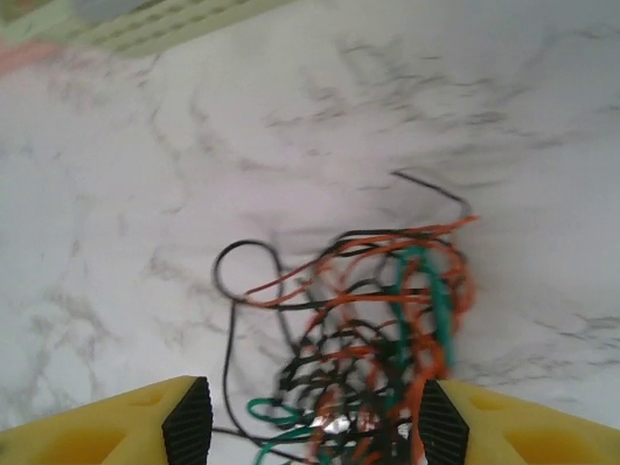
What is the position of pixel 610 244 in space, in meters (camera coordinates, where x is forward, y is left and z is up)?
(0.174, -0.114, -0.005)

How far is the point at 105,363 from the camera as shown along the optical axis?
33.1 centimetres

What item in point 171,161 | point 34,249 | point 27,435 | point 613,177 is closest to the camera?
point 27,435

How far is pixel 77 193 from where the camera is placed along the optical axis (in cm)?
33.7

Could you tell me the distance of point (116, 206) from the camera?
31.6cm

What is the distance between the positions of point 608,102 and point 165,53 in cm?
24.1

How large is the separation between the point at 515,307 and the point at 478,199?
4.8 cm

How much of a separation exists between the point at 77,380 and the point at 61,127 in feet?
0.625

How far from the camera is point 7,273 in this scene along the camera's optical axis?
0.391 m

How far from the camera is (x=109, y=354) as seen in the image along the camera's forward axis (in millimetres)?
329

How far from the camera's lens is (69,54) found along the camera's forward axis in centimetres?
33.3

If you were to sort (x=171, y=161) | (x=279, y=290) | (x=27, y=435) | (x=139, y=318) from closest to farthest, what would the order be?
(x=27, y=435)
(x=279, y=290)
(x=171, y=161)
(x=139, y=318)

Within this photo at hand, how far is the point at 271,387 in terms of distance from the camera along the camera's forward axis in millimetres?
258

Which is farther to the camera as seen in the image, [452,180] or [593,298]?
[452,180]

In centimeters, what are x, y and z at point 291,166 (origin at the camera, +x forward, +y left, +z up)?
(24.3, 1.0, 3.5)

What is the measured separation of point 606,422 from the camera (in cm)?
17.8

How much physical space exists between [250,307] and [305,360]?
0.153ft

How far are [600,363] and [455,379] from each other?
0.057 meters

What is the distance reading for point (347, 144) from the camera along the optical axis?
22.6 cm

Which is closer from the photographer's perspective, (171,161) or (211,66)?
(211,66)

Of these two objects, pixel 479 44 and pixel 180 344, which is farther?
pixel 180 344

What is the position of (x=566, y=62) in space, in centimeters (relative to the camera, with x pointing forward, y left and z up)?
(17.7, -10.0, 6.7)

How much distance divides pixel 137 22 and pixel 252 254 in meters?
0.136
